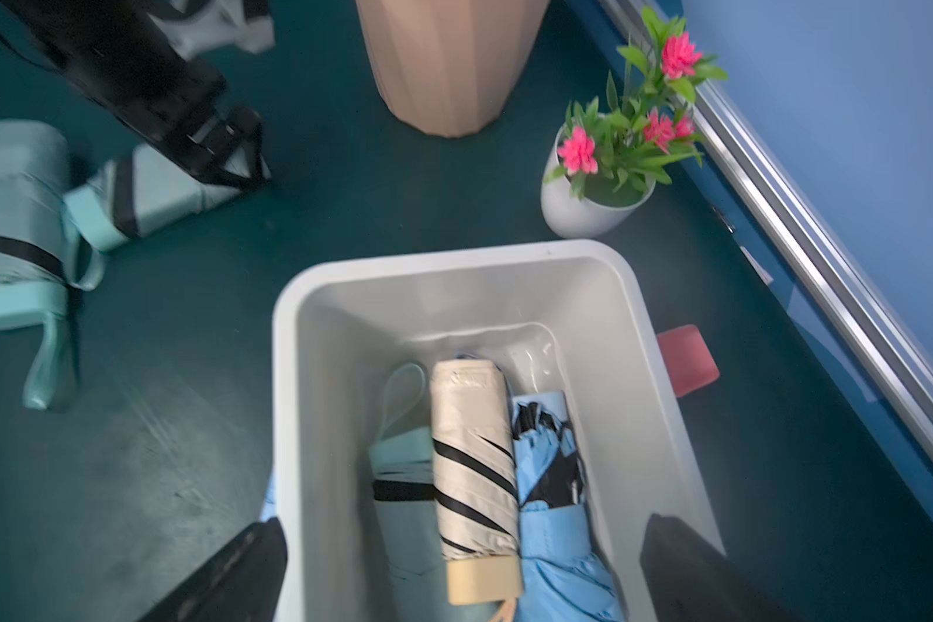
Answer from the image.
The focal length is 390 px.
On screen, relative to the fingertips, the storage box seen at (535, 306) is higher.
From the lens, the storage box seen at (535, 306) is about 11.8 in away.
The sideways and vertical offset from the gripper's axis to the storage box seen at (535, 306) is 2.1 in to the right and 1.3 in down.
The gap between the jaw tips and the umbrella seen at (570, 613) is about 8.3 in.
